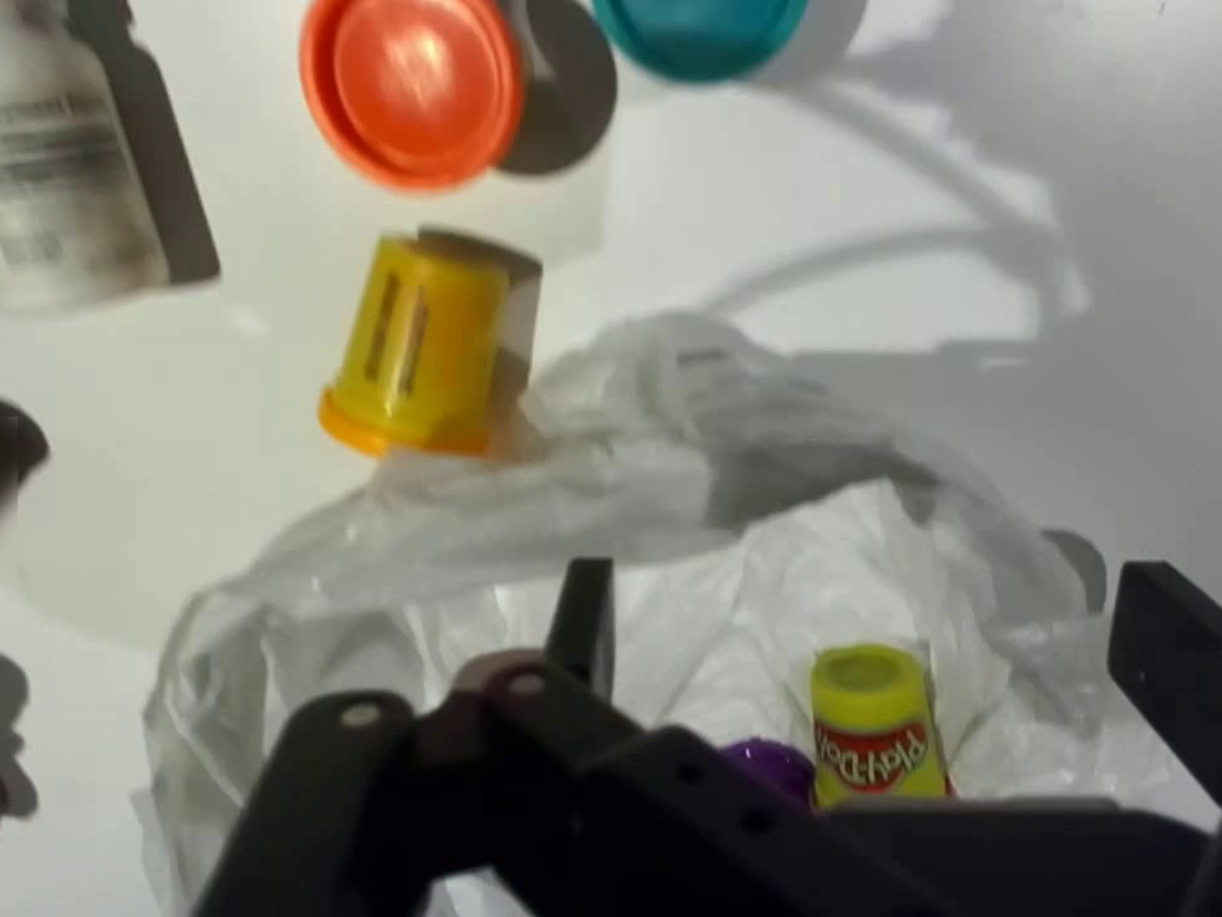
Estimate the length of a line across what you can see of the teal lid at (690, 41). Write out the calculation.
Physical size ≈ 3.9 cm
Opposite edges: (612, 41), (787, 41)
Apparent size = 787 − 612 = 175 px
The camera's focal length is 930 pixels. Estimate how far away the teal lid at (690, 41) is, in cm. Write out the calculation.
Distance = focal length × physical size ÷ apparent size = 930 × 3.9 ÷ 175 = 20.7 cm
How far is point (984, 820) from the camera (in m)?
0.09
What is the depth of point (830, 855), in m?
0.08
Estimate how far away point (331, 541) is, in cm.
23.9
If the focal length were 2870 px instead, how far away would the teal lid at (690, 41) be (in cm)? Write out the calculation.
Distance = focal length × physical size ÷ apparent size = 2870 × 3.9 ÷ 175 = 64.0 cm
